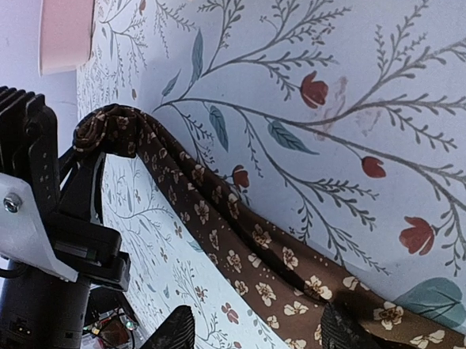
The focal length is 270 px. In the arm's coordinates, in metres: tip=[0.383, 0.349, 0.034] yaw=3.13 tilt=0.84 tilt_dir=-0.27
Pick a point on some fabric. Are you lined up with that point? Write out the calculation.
Fabric: at (287, 282)
Spot straight below the gripper: (289, 293)
Offset right in the image ~ -0.003 m
Offset up in the image ~ 0.004 m
Image right, in the arm's axes = (cos(yaw), sin(yaw)) = (cos(3.13), sin(3.13)) = (-1.000, 0.012)
Image up, in the arm's axes = (-sin(yaw), cos(yaw)) = (-0.012, -1.000)
Move = offset right * image right + offset up * image up = -0.003 * (-1.000, 0.012) + 0.004 * (-0.012, -1.000) = (0.003, -0.004) m
New position = tip + move = (0.383, 0.349) + (0.003, -0.004) = (0.386, 0.345) m
Length of the move = sqrt(0.003**2 + (-0.004)**2) = 0.005 m
Lined up (within 0.02 m)? 0.005 < 0.02, so yes
